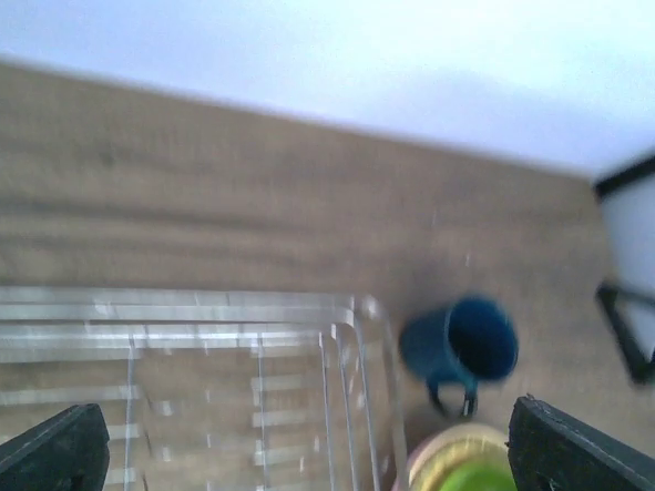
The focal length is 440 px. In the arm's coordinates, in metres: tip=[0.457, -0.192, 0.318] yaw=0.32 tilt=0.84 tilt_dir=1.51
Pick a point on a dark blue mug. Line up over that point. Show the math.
Dark blue mug: at (461, 343)
Going straight down, the gripper lands at: (168, 419)
Gap right in the image ≈ 0.302 m
Gap up in the image ≈ 0.078 m
Image right, in the arm's axes = (cos(yaw), sin(yaw)) = (cos(0.32), sin(0.32)) = (0.949, 0.315)
Image up, in the arm's axes = (-sin(yaw), cos(yaw)) = (-0.315, 0.949)
Move = gap right × image right + gap up × image up = 0.302 × (0.949, 0.315) + 0.078 × (-0.315, 0.949) = (0.262, 0.169) m
Goal = tip + move = (0.457, -0.192) + (0.262, 0.169) = (0.719, -0.023) m
Distance to move = √(0.262² + 0.169²) = 0.312 m
Lined up before the move (within 0.02 m)? 0.312 ≥ 0.02, so no
